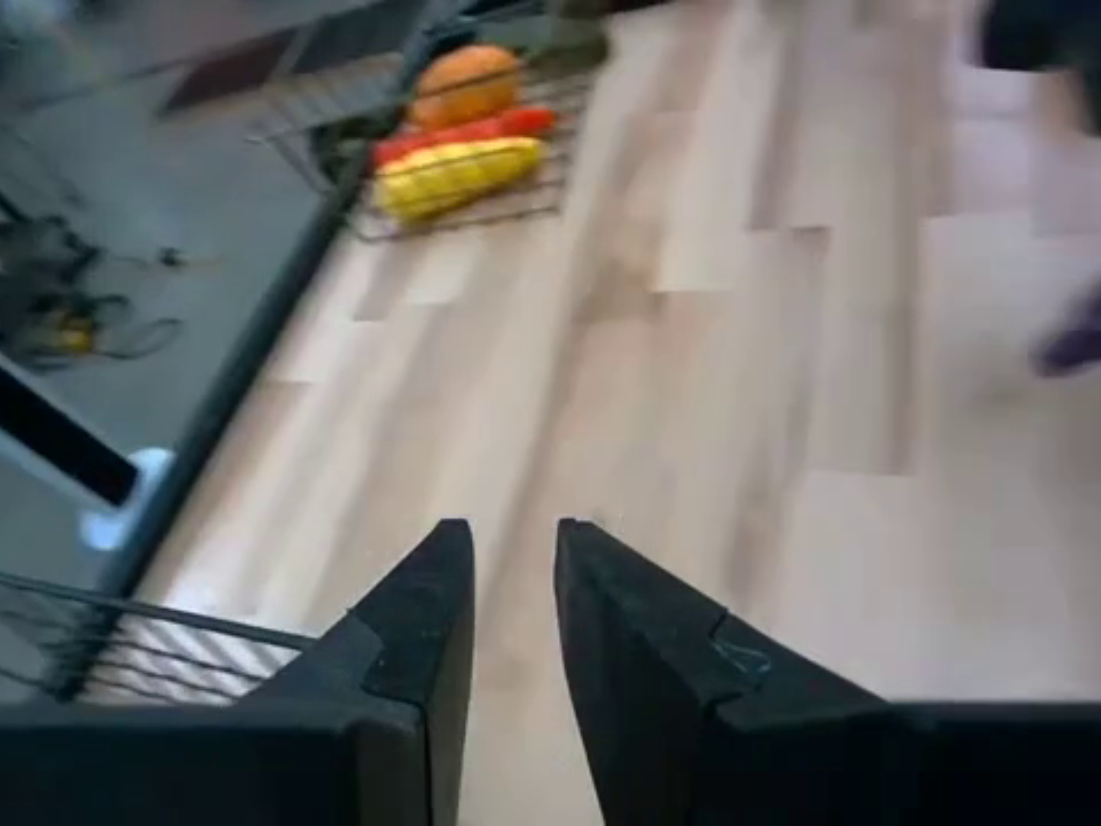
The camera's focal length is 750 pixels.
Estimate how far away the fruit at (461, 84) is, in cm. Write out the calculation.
Physical span ≈ 8.3 cm
Endpoints: (415, 98), (519, 69)
Span in the image = sqrt((519 - 415)^2 + (98 - 69)^2) = 108 px
Distance from the camera = focal length * physical span / span in the image = 750 * 8.3 / 108 = 57.6 cm
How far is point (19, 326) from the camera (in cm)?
284.8
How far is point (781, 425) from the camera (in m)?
0.345
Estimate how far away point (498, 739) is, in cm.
31.5
